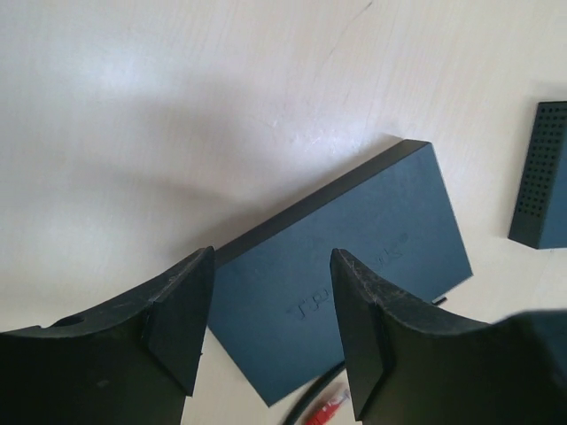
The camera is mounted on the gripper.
Q: please estimate depth for the surface at (132,358)
A) 12 centimetres B) 4 centimetres C) 7 centimetres
A: C
Q: What is the distance between the camera and the surface at (430,167)?
A) 41 centimetres B) 20 centimetres C) 86 centimetres
A: B
Q: Between the surface at (194,328) and the surface at (232,346), which is nearer the lens?
A) the surface at (232,346) B) the surface at (194,328)
A: B
Q: What is the depth value of the surface at (129,296)?
A) 1 centimetre B) 3 centimetres C) 9 centimetres D) 5 centimetres
A: C
Q: I'd like the distance from the camera to the surface at (361,247).
A) 10 centimetres B) 42 centimetres C) 20 centimetres D) 88 centimetres
A: C
Q: the camera and the surface at (456,257) less than 10 centimetres apart?
A) No B) Yes
A: A
Q: dist the surface at (132,358) to the surface at (194,328)?
A) 5 centimetres B) 16 centimetres C) 9 centimetres
A: A
